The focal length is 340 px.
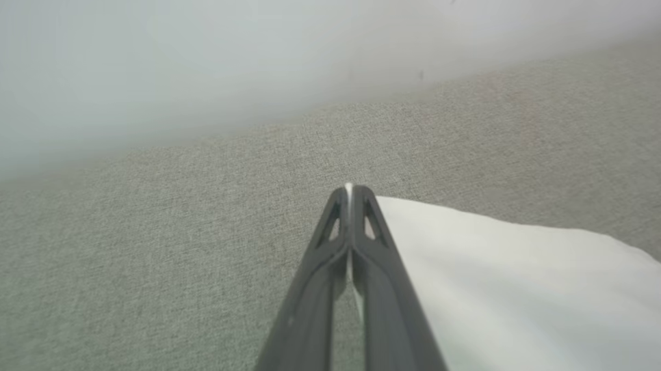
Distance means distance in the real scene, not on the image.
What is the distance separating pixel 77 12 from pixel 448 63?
371mm

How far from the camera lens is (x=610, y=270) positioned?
5.62 inches

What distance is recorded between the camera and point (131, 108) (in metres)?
0.334

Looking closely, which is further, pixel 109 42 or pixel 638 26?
pixel 638 26

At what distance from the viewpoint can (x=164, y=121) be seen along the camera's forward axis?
355mm

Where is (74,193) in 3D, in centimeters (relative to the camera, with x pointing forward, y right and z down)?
(19.5, -14.9, 0.4)

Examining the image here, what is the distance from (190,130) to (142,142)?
0.051 m

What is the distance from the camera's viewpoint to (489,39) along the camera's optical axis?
39.2 cm

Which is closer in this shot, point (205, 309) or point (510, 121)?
point (205, 309)

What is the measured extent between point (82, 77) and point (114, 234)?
209 millimetres

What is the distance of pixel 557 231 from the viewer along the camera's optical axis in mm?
150

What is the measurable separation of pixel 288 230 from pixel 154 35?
0.786ft

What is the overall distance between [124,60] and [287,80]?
0.150 metres

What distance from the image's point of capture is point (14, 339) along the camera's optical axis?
140mm

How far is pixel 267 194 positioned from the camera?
0.179 meters

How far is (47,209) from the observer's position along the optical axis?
0.615 ft

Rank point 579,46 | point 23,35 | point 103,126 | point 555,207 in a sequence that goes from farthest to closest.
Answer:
point 579,46
point 103,126
point 23,35
point 555,207

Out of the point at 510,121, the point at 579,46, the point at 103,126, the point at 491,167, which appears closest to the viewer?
the point at 491,167

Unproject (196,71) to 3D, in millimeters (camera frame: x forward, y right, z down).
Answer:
(325, -129, -110)

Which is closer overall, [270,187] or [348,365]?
[348,365]

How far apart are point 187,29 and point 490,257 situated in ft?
0.986

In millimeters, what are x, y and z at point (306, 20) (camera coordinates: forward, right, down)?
(318, -22, -158)

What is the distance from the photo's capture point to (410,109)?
22.6 centimetres
